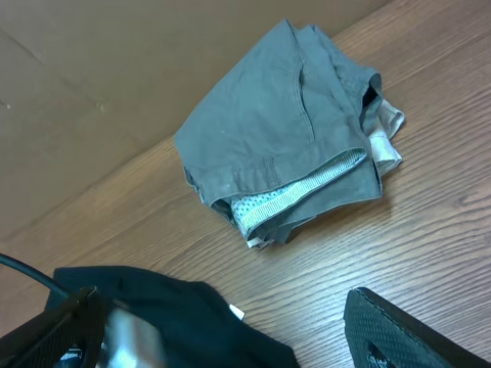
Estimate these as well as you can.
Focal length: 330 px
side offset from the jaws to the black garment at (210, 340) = Left: 2 cm
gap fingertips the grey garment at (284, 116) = 40 cm
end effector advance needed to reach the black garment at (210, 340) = 26 cm
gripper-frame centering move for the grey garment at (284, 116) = Right: 8 cm; down: 4 cm
